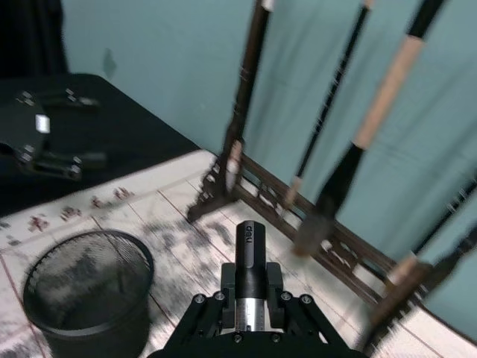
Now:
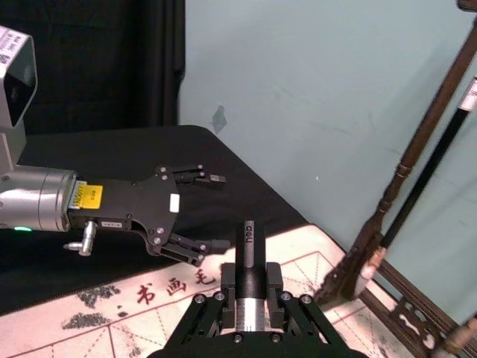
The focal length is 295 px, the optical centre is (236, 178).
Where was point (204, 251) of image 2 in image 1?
[80, 164]
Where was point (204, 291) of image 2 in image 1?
[99, 213]
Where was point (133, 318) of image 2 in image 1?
[26, 244]
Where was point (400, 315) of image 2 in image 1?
[261, 197]
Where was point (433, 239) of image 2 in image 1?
[290, 140]
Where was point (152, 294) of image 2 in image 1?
[46, 223]
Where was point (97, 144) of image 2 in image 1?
out of view
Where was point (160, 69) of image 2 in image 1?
[31, 10]
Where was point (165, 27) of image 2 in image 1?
out of view
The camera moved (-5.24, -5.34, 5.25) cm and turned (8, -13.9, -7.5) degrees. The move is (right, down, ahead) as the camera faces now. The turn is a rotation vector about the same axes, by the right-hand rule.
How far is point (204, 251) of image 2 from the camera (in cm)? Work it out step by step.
Match in image 1: (80, 164)
Lens distortion: small
With the camera's turn undone = (80, 164) rotated by (-8, 13.9, 7.5) degrees = (163, 191)
Disparity in y = 191 - 251 = -60 px
Pixels from centre = 191 - 178 = 13 px
Depth = (focal length * move down - pixels from centre * move ahead) / disparity = (295 * (-5.34) - 13 * 5.25) / (-60) = (-1575.3 - 68.25) / (-60) = -1643.55 / (-60) = 27.4 cm
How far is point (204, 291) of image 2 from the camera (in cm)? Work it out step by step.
Match in image 1: (99, 213)
Lens distortion: small
With the camera's turn undone = (99, 213) rotated by (-8, 13.9, 7.5) degrees = (171, 238)
Disparity in y = 238 - 291 = -53 px
Pixels from centre = 238 - 178 = 60 px
Depth = (focal length * move down - pixels from centre * move ahead) / disparity = (295 * (-5.34) - 60 * 5.25) / (-53) = (-1575.3 - 315) / (-53) = -1890.3 / (-53) = 35.7 cm
